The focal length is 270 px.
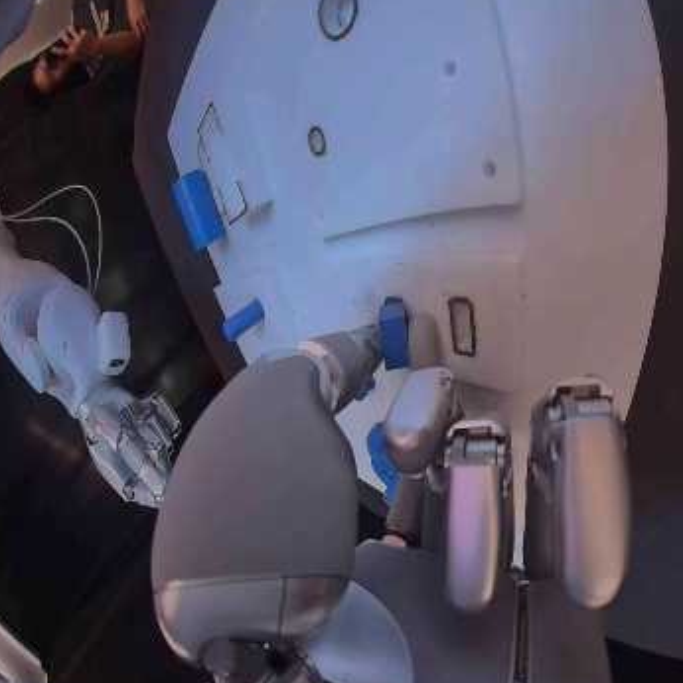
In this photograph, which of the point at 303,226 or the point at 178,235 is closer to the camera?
the point at 303,226

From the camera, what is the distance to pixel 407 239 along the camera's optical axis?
0.122 metres

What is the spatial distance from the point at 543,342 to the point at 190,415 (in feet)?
3.997

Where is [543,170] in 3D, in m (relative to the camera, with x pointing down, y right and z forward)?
(-0.049, 0.065, 0.070)

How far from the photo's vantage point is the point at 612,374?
73mm

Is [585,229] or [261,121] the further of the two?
[261,121]

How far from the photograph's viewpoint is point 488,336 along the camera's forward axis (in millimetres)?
105

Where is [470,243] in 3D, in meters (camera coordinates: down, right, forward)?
(-0.033, 0.051, 0.101)

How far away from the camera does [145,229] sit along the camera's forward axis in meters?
0.700

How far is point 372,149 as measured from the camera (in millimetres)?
107

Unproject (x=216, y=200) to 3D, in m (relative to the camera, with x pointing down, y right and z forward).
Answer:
(-0.104, -0.115, 0.227)

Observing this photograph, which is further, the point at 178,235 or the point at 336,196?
the point at 178,235

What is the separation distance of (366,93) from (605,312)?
0.115m

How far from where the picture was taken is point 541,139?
66 mm

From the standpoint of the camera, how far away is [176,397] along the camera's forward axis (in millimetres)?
979

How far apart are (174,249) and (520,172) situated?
0.479 metres

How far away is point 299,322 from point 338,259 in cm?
7.6

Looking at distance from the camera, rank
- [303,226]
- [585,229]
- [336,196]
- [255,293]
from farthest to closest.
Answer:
[255,293]
[303,226]
[336,196]
[585,229]

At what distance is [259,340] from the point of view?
275mm

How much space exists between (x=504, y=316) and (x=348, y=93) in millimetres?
100

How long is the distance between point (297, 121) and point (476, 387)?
0.478ft

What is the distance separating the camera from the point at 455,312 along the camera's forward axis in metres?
0.112

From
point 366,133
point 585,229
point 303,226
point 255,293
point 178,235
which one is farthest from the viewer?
point 178,235
